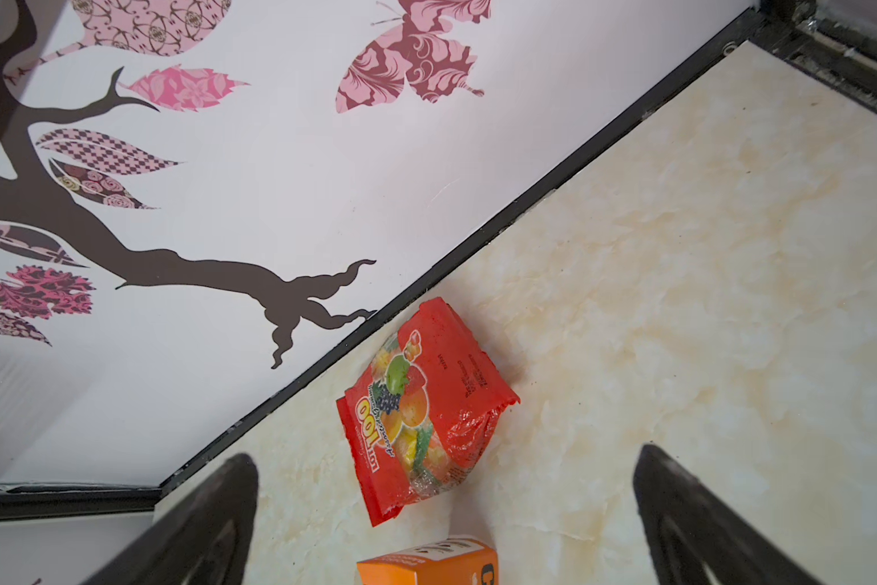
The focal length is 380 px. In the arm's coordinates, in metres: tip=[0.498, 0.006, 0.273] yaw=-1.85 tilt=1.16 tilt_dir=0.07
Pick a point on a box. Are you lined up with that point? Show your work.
Box: pixel (435, 574)
Going straight down, the gripper lands at: (671, 494)
Offset right in the image ≈ -0.137 m
Offset up in the image ≈ -0.040 m
Image right, in the arm's axes = (cos(yaw), sin(yaw)) = (cos(-1.85), sin(-1.85)) = (-0.276, -0.961)
Image up, in the arm's axes = (-sin(yaw), cos(yaw)) = (0.961, -0.276)
Move = offset right * image right + offset up * image up = -0.137 * (-0.276, -0.961) + (-0.040) * (0.961, -0.276) = (-0.001, 0.143) m
New position = tip + move = (0.498, 0.006) + (-0.001, 0.143) = (0.497, 0.149) m
Length of the move = sqrt((-0.001)^2 + 0.143^2) = 0.143 m
Lined up (within 0.02 m)? 0.143 >= 0.02, so no
